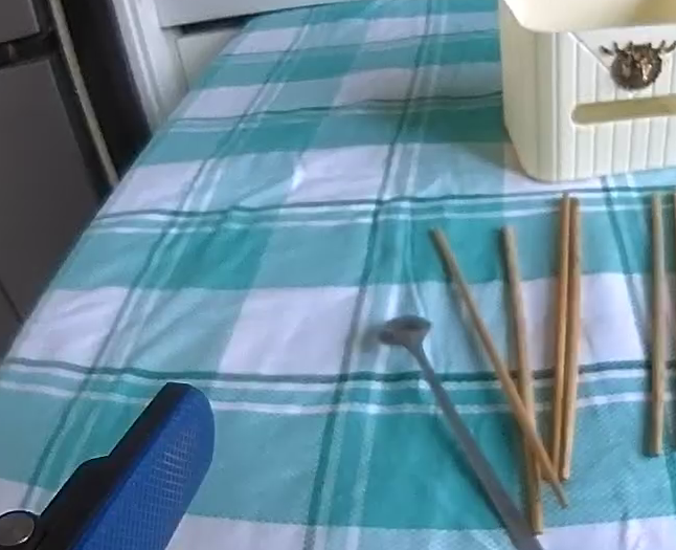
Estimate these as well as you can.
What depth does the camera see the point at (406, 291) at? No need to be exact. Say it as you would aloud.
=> Sixteen inches.
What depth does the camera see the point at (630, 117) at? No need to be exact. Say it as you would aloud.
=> Seventeen inches.
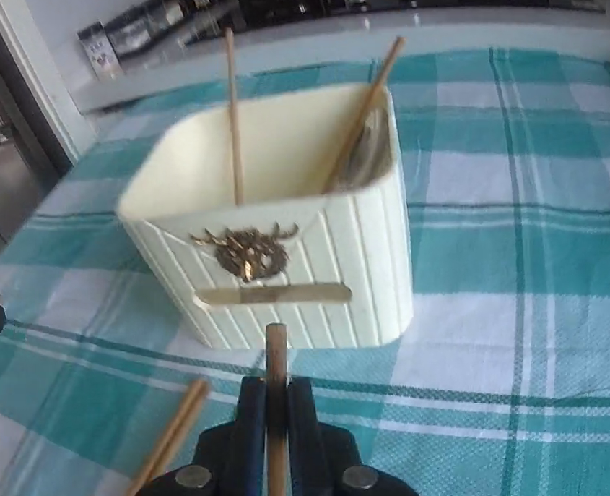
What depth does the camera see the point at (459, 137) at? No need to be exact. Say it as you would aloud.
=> Seventeen inches.
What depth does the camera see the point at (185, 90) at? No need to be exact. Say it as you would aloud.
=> Twenty-eight inches.
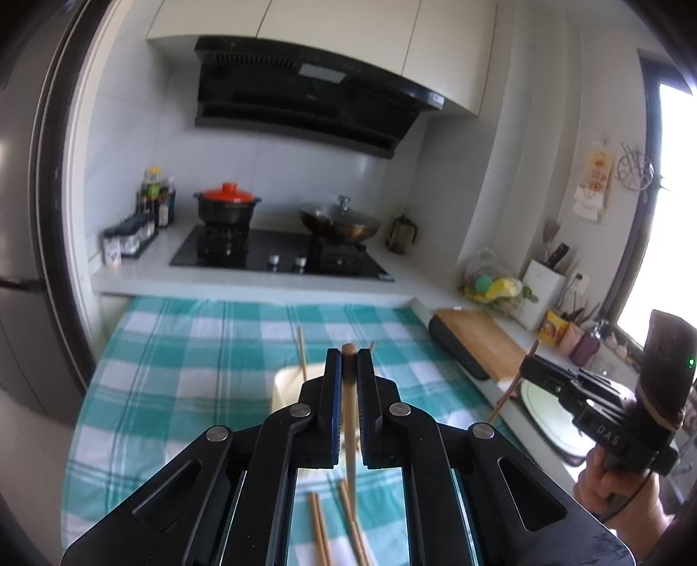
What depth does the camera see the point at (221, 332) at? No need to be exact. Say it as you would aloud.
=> Twenty-three inches.
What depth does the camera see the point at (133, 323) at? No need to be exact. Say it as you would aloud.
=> Nineteen inches.
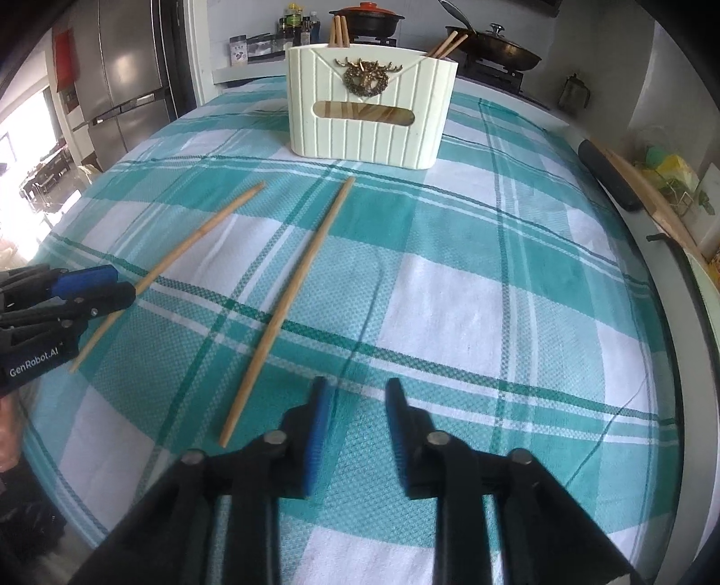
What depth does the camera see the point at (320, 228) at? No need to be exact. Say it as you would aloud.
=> Eight inches.
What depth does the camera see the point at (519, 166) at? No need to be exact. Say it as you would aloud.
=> Eleven inches.
